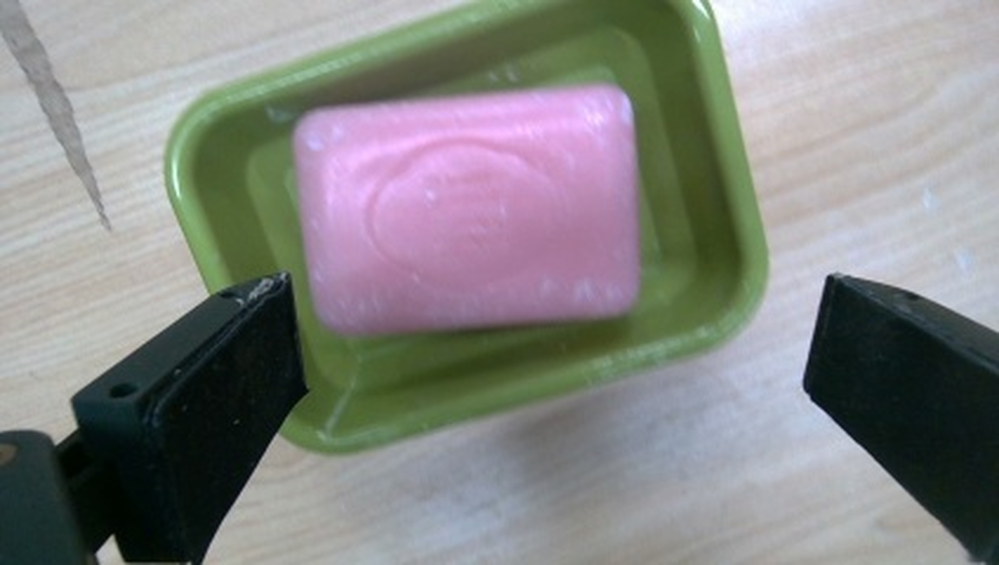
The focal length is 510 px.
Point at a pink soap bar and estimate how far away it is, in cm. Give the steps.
Location: (470, 194)
Edges: (303, 226), (634, 198)
Span in the image = sqrt((634 - 303)**2 + (226 - 198)**2) = 332 px
True span ~ 7.1 cm
Distance = focal length * true span / span in the image = 510 * 7.1 / 332 = 10.9 cm
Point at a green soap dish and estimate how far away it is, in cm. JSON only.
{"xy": [401, 384], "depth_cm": 13.9}
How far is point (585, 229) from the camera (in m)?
0.106
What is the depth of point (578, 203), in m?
0.105
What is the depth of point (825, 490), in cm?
16.7
